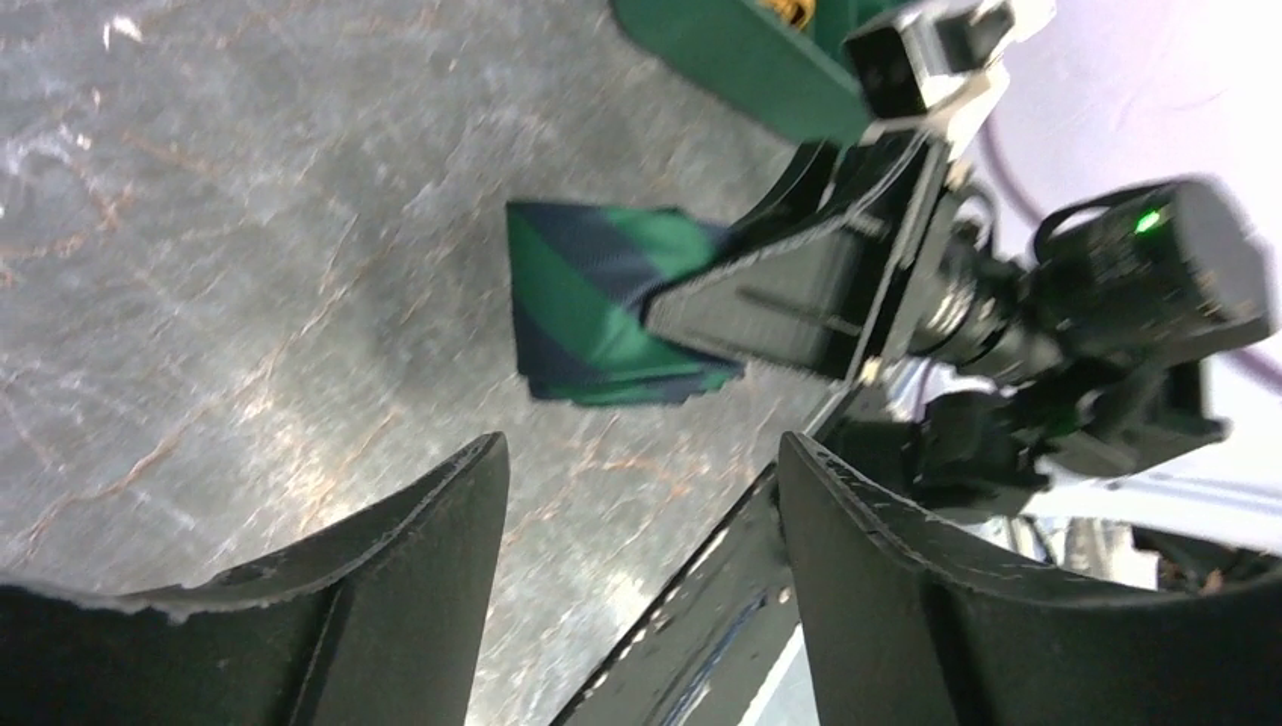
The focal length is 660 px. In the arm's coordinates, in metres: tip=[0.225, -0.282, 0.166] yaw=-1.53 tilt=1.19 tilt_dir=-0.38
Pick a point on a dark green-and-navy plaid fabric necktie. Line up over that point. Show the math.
Dark green-and-navy plaid fabric necktie: at (599, 256)
Spot straight below the gripper: (362, 448)
Error right in the picture ≈ 0.036 m
Error up in the picture ≈ 0.065 m
Picture right, in the arm's axes = (cos(yaw), sin(yaw)) = (cos(-1.53), sin(-1.53)) = (0.041, -0.999)
Picture up, in the arm's axes = (-sin(yaw), cos(yaw)) = (0.999, 0.041)
Move = error right · picture right + error up · picture up = 0.036 · (0.041, -0.999) + 0.065 · (0.999, 0.041) = (0.066, -0.033) m
Goal = tip + move = (0.225, -0.282) + (0.066, -0.033) = (0.291, -0.315) m
Length of the move = √(0.066² + (-0.033)²) = 0.074 m
Lined up before the move (within 0.02 m)? 0.074 ≥ 0.02, so no
